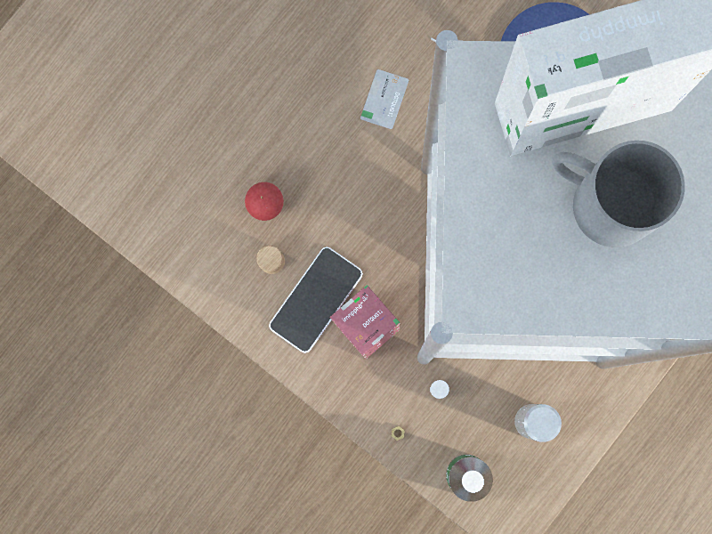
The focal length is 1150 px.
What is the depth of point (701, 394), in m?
2.476
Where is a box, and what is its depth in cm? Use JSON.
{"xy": [602, 70], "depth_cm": 93.7}
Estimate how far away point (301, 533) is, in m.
2.469
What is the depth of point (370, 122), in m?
1.825
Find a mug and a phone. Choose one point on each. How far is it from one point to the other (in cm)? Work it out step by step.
Mug: at (624, 191), depth ≈ 114.4 cm
Phone: at (315, 299), depth ≈ 178.8 cm
Difference across the image ≈ 35.3 cm
Depth difference = 178.8 - 114.4 = 64.4 cm
Straight-line distance = sqrt(difference across the image^2 + depth difference^2) = sqrt(35.3^2 + 64.4^2) = 73.4 cm
